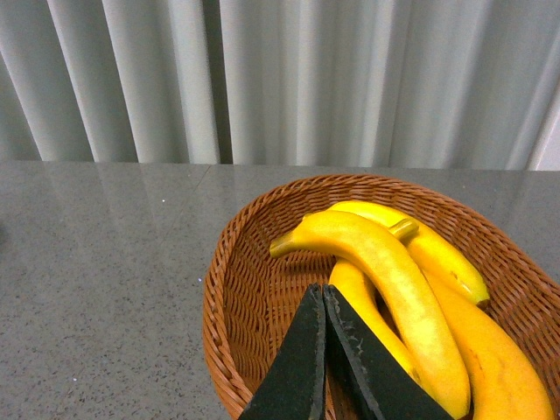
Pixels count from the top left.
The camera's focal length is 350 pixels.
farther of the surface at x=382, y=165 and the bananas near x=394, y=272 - The surface at x=382, y=165.
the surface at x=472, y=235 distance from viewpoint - 13.2in.
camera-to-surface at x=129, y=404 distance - 9.7in.
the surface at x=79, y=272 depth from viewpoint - 14.5in.
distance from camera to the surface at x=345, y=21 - 20.9in.
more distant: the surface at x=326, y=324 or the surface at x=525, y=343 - The surface at x=525, y=343.
